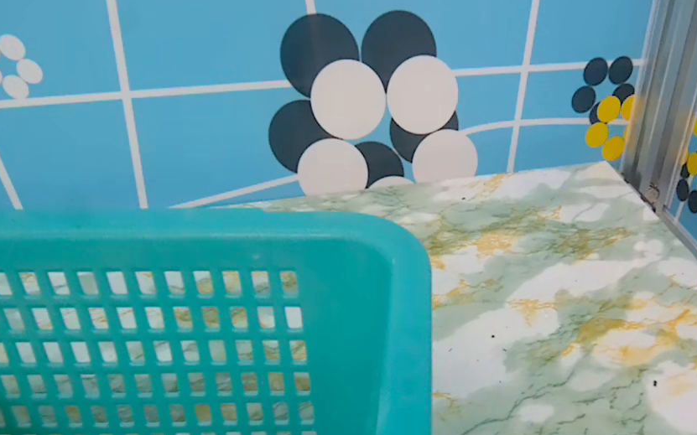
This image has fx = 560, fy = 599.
i need the depth for pixel (12, 235)
Use cm. Answer in a sentence. Answer: Pixel (12, 235) sits about 19.3 cm away.
What's the camera depth reading for pixel (559, 239) (cm)? Tell me briefly. Answer: Roughly 35.9 cm from the viewpoint.
Find the distance between pixel (140, 109) and pixel (26, 196). Use cm. Tell me briefly. Answer: 10.8 cm or so.
Does pixel (140, 109) lie beyond 20 cm of the camera? Answer: Yes.
Pixel (486, 95) is how far from the camera (cm)? Answer in a sentence. Answer: The depth is 44.1 cm.
